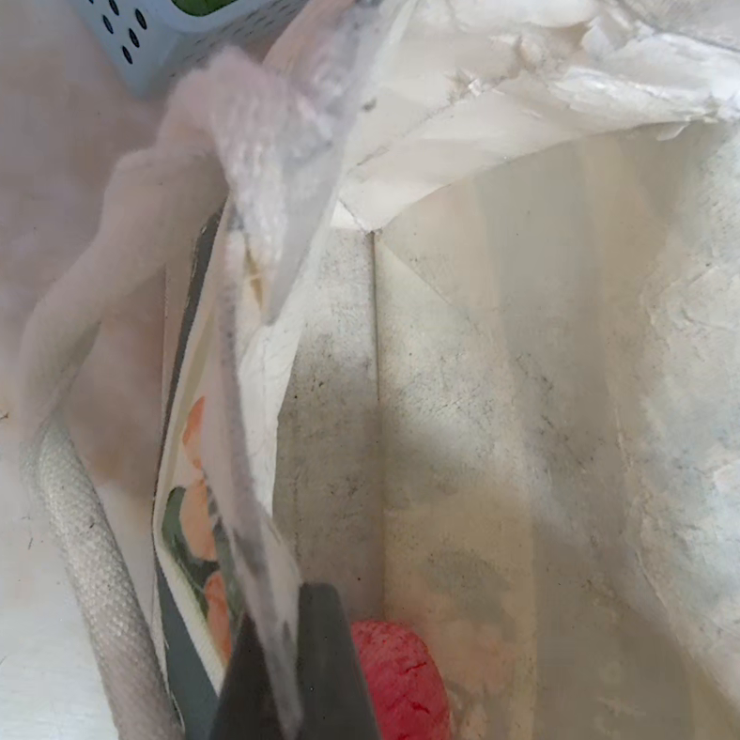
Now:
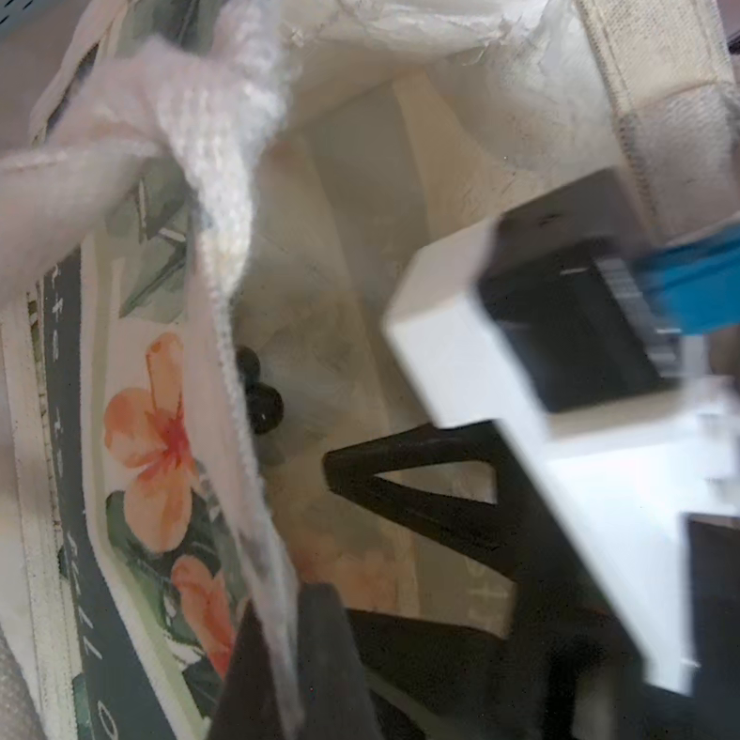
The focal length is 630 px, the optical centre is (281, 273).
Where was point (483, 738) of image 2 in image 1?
moved
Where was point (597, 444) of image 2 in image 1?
moved
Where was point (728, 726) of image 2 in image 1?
moved
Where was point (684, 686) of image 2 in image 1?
out of view
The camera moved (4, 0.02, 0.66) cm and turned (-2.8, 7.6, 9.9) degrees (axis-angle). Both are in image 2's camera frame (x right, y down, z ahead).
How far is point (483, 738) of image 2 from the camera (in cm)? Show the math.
Same point in image 1: it moved, so can't triangulate
Depth ≈ 12.8 cm
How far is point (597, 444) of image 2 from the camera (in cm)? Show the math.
Same point in image 1: it moved, so can't triangulate
Depth ≈ 11.1 cm
